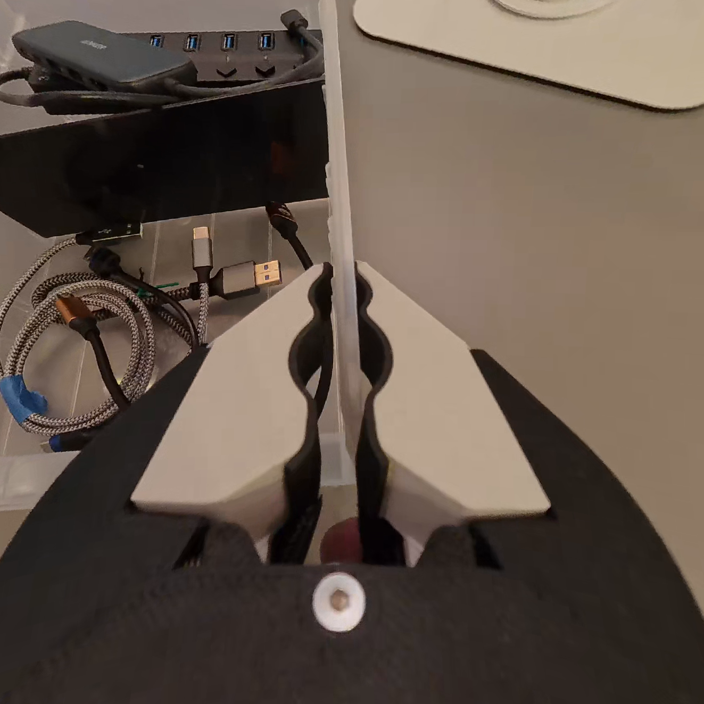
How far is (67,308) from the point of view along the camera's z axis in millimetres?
190

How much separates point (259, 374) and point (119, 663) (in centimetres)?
4.9

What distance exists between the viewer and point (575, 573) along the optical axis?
0.061 m

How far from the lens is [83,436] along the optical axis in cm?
18.0

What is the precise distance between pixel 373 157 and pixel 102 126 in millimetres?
141

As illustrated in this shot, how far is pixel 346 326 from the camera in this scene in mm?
122

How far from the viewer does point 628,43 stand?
0.235m

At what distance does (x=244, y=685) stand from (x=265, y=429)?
37 millimetres

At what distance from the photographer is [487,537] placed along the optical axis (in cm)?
6.4

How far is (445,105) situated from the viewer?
0.245 meters

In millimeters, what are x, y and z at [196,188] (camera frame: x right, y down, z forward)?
(-78, -82, 201)

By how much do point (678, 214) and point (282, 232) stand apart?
19.2cm

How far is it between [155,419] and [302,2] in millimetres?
280

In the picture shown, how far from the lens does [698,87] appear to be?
0.727 feet

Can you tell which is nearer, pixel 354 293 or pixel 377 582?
pixel 377 582

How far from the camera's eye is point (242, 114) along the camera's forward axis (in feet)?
0.531

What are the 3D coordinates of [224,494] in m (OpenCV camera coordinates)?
(-0.020, 0.021, 0.067)

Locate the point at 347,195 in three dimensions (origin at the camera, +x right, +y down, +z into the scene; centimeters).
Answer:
(-0.2, -4.9, 12.7)

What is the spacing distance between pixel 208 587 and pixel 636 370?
197mm
